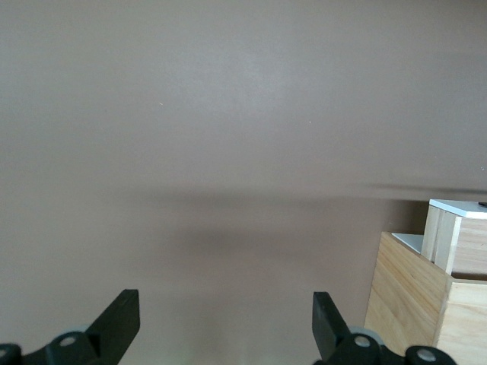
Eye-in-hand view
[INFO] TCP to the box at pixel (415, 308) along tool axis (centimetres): 29.3
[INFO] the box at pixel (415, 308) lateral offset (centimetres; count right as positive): 28.2
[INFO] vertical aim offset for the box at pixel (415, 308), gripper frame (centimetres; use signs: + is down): 16.1
